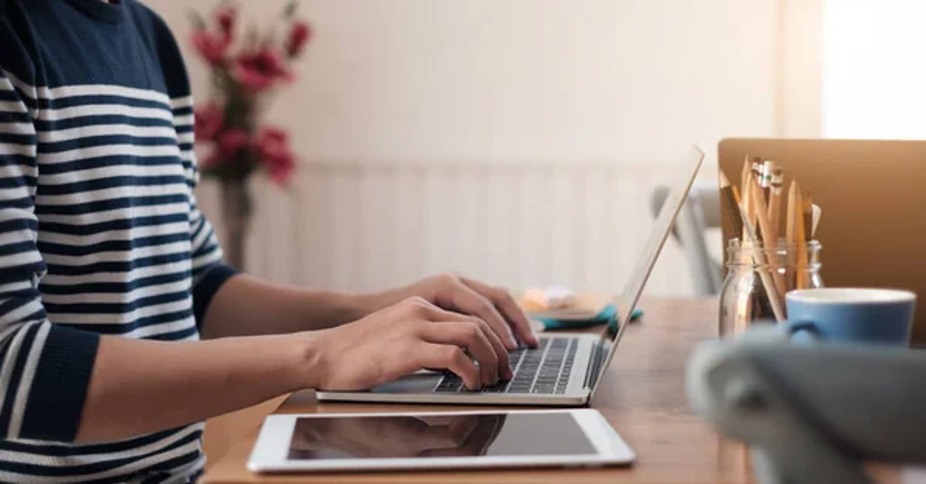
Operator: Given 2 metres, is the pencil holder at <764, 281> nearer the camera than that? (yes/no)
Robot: yes
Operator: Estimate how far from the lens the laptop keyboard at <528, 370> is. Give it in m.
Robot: 1.37 metres
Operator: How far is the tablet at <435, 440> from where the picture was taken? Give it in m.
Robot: 1.11 metres
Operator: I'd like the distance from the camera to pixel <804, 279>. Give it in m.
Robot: 1.27 metres
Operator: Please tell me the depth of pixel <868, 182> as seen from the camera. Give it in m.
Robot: 1.45 metres
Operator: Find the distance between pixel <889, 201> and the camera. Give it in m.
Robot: 1.44 metres
